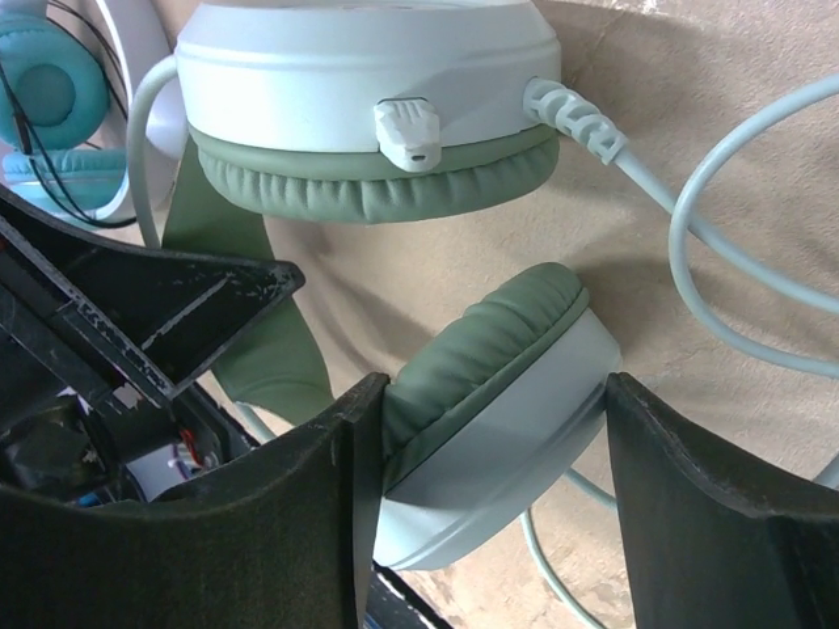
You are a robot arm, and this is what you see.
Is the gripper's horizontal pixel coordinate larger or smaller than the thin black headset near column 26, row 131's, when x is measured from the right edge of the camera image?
Smaller
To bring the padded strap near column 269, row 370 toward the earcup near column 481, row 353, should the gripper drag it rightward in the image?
Yes
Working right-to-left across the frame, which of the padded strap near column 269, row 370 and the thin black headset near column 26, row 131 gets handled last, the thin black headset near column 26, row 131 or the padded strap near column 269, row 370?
The thin black headset
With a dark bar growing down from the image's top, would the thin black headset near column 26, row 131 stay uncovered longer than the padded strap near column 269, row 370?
No
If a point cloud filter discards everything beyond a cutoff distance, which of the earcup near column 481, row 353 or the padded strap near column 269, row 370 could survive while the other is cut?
The earcup
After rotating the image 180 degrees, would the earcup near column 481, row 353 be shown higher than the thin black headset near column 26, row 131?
Yes
